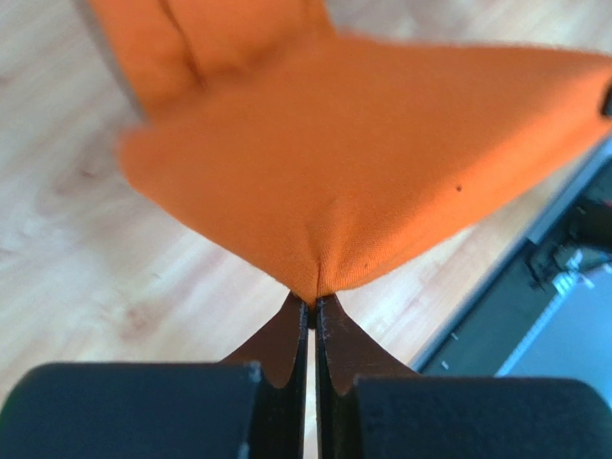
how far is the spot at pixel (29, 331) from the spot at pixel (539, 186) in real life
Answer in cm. The distance is about 54.0 cm.
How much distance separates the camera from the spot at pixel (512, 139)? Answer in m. 0.154 m, roughly.
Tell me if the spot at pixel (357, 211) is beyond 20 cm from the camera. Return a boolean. false
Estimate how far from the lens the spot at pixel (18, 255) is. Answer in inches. 10.8 in, roughly.
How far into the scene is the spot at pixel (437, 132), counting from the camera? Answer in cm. About 16.4 cm from the camera.
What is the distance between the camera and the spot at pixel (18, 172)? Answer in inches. 10.4 in, roughly.
